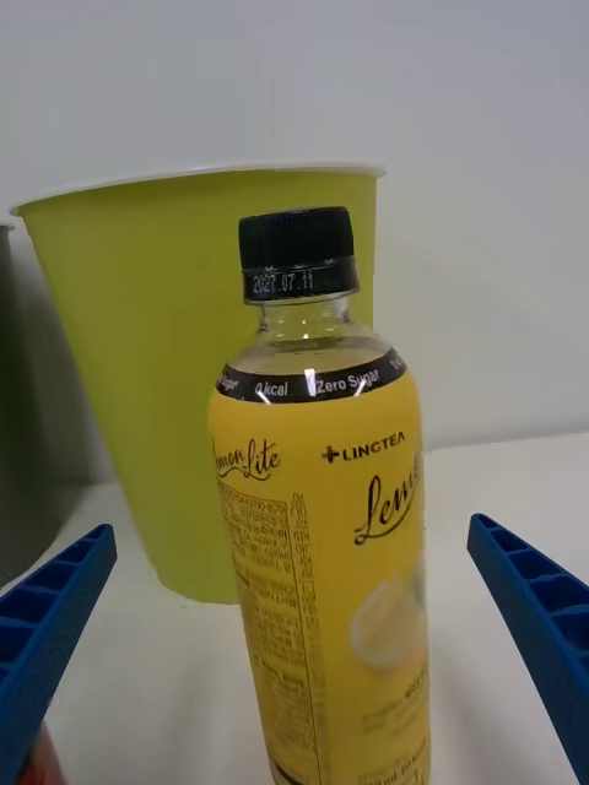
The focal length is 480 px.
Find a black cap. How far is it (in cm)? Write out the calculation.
Pixel: (309, 252)
Endpoints: (240, 259), (353, 248)
Span in pixels = √((353 - 240)² + (259 - 248)²) = 114 px
Actual span ≈ 3.0 cm
Distance = focal length · actual span / span in pixels = 480 · 3.0 / 114 = 12.6 cm
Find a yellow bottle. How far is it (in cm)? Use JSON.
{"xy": [318, 448], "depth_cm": 11.6}
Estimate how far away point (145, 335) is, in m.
0.223
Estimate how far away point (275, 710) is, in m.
0.156
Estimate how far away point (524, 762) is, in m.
0.186
